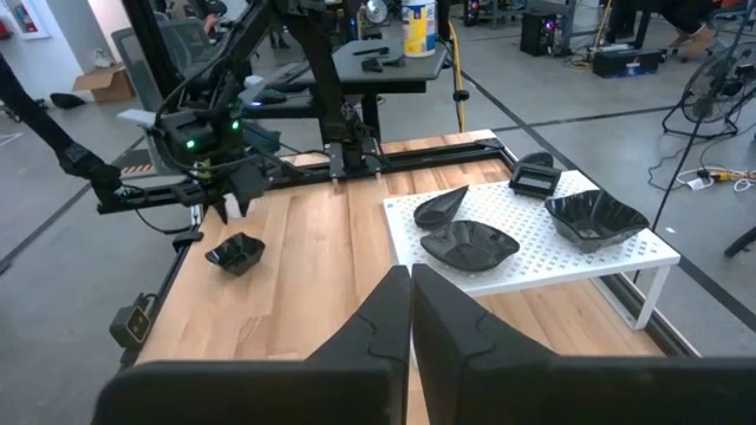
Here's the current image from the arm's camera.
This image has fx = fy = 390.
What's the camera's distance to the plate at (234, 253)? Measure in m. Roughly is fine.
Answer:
0.69
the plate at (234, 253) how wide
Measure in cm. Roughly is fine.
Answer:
8
